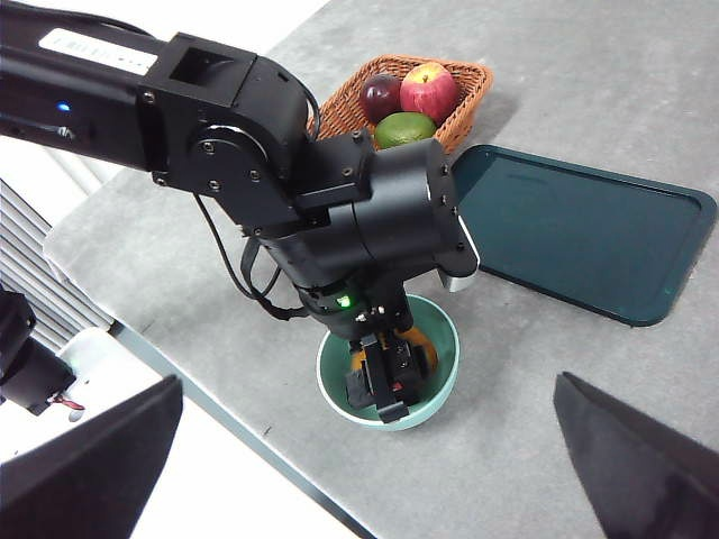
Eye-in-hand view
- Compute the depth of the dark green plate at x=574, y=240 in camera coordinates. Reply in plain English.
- The camera is separated from the dark green plate at x=574, y=240 by 49 centimetres.
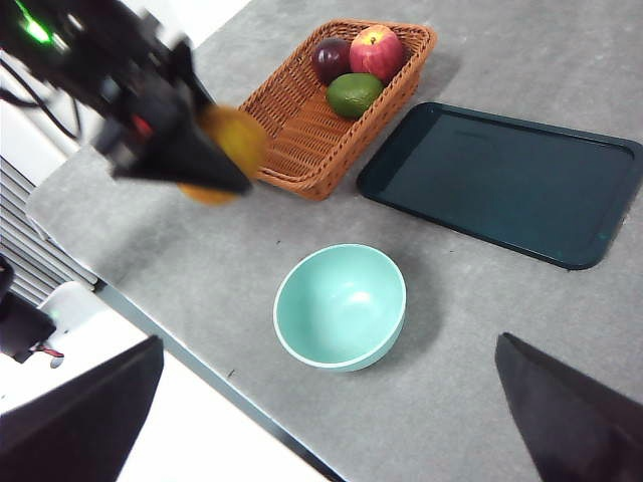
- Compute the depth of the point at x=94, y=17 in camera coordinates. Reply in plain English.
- The camera is separated from the point at x=94, y=17 by 28 centimetres.
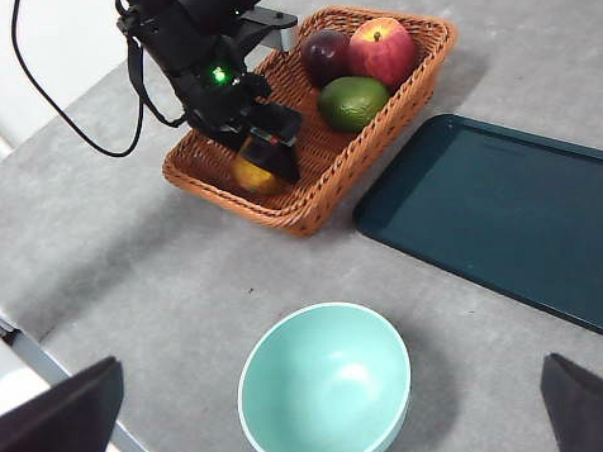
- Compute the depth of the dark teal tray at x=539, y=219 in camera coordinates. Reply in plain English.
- The camera is separated from the dark teal tray at x=539, y=219 by 46 centimetres.
